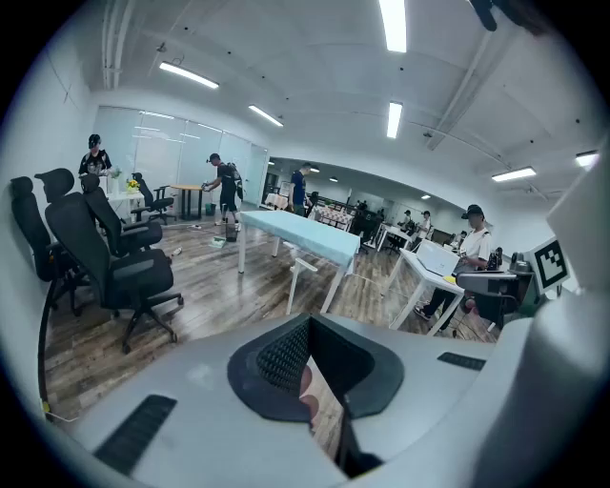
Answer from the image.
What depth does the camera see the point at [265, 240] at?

273.0cm.

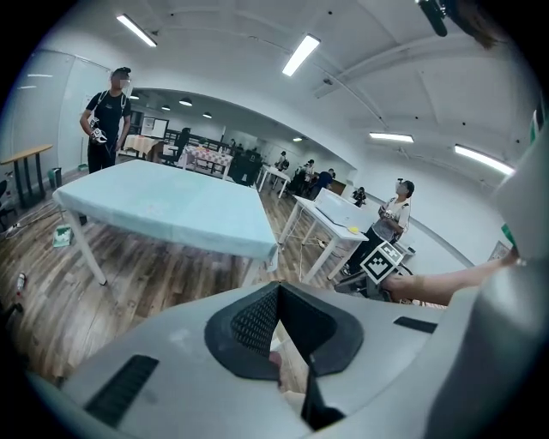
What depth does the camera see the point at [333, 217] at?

127.0cm.

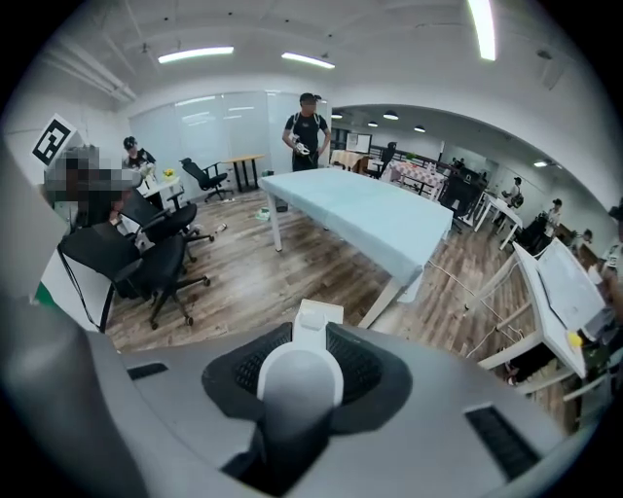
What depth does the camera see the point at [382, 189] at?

91.6cm.

